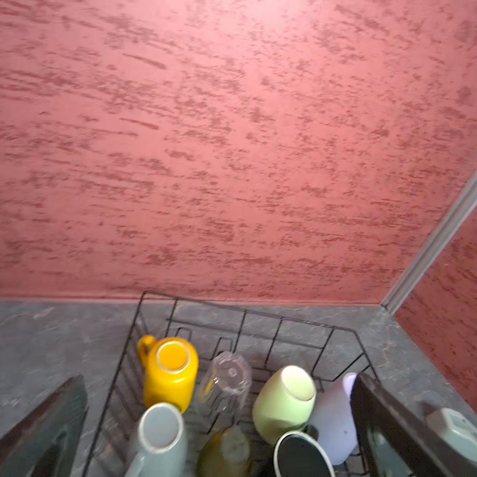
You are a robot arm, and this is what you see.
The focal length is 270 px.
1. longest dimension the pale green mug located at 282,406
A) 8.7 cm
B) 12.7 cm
B)
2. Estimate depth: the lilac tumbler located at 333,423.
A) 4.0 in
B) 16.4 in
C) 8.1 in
B)
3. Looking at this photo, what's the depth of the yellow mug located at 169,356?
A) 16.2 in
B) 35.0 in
A)
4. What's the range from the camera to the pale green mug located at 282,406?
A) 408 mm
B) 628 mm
A)
